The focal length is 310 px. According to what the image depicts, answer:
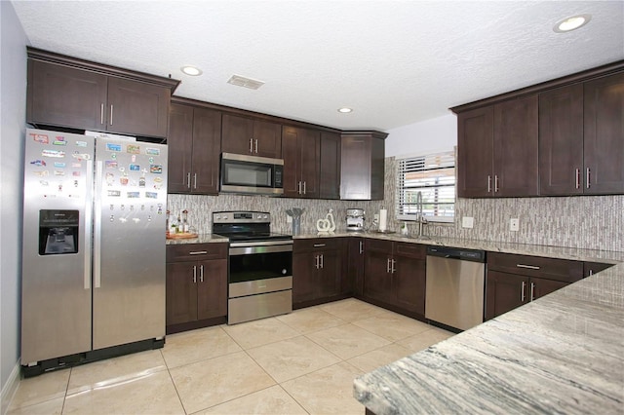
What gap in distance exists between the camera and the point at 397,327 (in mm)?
3359

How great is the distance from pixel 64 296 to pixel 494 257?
11.8 ft

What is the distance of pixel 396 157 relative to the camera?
459 cm

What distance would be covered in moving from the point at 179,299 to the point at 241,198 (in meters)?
1.48

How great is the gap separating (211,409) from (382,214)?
3.27m

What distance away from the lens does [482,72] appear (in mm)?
2658

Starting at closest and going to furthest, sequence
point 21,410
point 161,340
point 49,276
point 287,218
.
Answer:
point 21,410 → point 49,276 → point 161,340 → point 287,218

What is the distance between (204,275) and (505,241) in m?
3.19

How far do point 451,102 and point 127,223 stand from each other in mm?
3411

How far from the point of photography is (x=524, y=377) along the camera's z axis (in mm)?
640

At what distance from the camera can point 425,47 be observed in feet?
7.42

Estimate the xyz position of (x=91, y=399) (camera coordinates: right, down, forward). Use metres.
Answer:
(-1.44, 1.26, 2.05)

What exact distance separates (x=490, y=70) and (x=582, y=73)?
745 mm

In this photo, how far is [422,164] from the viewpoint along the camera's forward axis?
4.24 meters

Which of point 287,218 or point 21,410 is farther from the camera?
point 287,218

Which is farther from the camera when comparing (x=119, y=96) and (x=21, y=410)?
(x=119, y=96)

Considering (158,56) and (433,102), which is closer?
(158,56)

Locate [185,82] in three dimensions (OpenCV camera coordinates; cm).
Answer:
(-120, -119, 299)

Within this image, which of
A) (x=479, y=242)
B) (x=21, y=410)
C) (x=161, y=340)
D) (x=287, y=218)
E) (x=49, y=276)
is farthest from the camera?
(x=287, y=218)

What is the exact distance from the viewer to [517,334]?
0.87 metres

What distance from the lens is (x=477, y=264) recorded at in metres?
3.00

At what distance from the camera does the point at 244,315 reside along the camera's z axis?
3432mm

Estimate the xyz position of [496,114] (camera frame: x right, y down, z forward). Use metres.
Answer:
(1.88, -0.95, 3.19)
